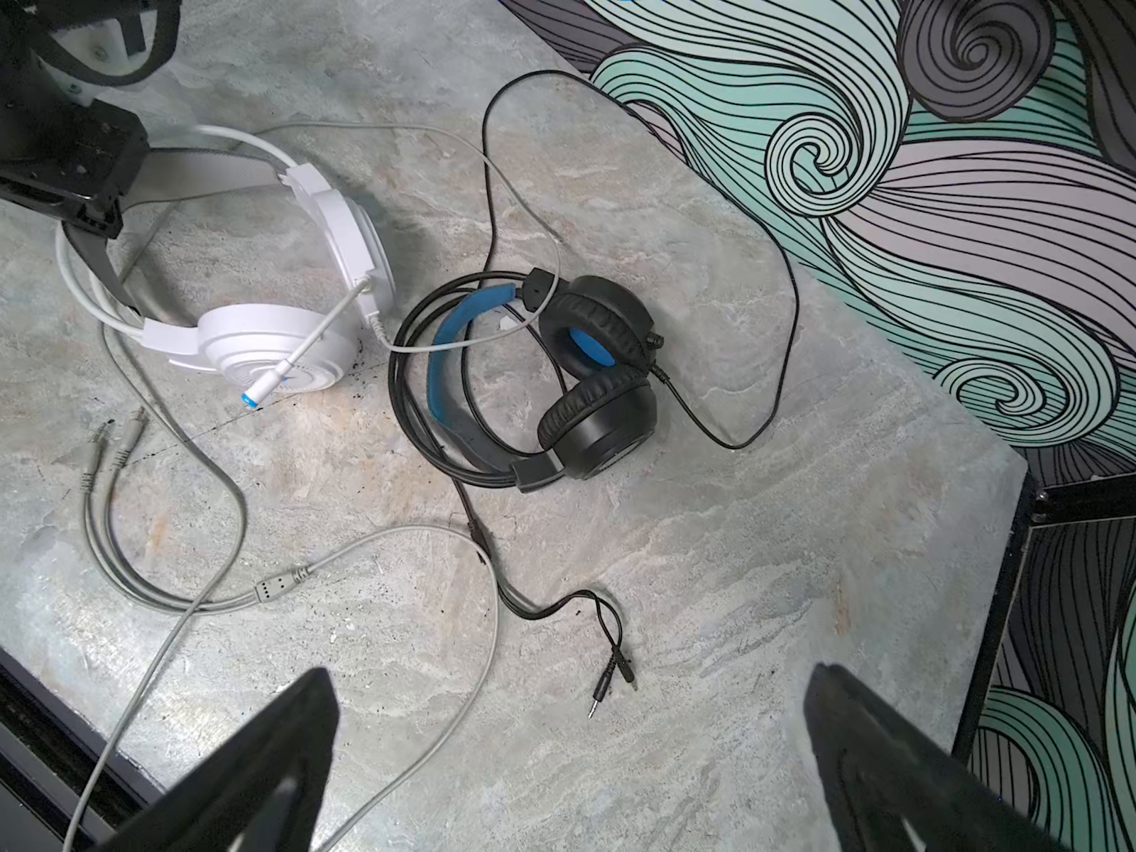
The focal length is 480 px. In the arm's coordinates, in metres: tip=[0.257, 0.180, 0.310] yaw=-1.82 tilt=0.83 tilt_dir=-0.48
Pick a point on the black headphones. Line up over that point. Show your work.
Black headphones: pixel (602, 341)
Where the gripper would land: (468, 621)
Error right in the picture ≈ 0.087 m
Error up in the picture ≈ 0.198 m
Picture right, in the arm's axes = (cos(yaw), sin(yaw)) = (cos(-1.82), sin(-1.82)) = (-0.247, -0.969)
Picture up, in the arm's axes = (-sin(yaw), cos(yaw)) = (0.969, -0.247)
Move = error right × picture right + error up × picture up = 0.087 × (-0.247, -0.969) + 0.198 × (0.969, -0.247) = (0.170, -0.133) m
Goal = tip + move = (0.257, 0.180) + (0.170, -0.133) = (0.427, 0.047) m
Length of the move = √(0.170² + (-0.133)²) = 0.216 m
Lined up already (within 0.02 m)? 0.216 ≥ 0.02, so no
